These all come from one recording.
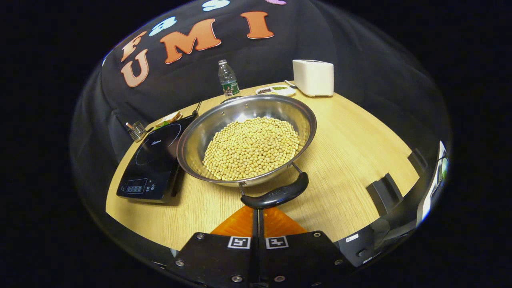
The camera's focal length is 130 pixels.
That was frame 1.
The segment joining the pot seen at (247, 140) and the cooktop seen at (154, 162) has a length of 23.8 cm.
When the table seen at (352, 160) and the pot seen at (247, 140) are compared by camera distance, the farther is the pot.
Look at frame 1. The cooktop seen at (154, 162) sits 23.5 cm from the camera.
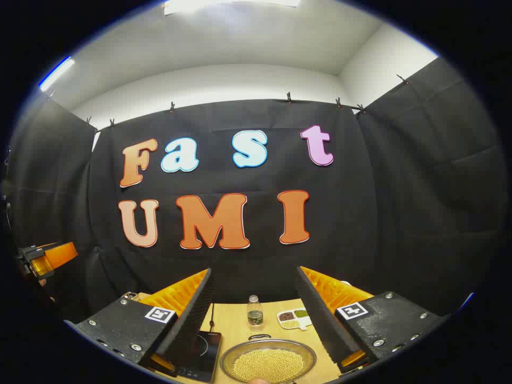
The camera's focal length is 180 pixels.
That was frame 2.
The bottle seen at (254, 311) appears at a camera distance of 45.5 cm.
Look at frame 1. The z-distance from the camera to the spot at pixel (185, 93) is 64.2 cm.
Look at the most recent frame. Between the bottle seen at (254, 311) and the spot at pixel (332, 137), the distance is 109.8 cm.
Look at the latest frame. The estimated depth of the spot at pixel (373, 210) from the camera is 85.9 cm.
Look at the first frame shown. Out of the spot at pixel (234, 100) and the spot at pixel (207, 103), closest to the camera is the spot at pixel (234, 100).
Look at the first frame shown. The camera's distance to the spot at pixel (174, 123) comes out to 37.6 cm.
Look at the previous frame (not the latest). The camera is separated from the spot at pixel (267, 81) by 70.5 cm.
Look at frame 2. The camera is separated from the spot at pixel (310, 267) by 79.9 cm.
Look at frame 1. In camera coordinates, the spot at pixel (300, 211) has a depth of 15.1 cm.
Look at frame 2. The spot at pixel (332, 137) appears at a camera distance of 94.9 cm.
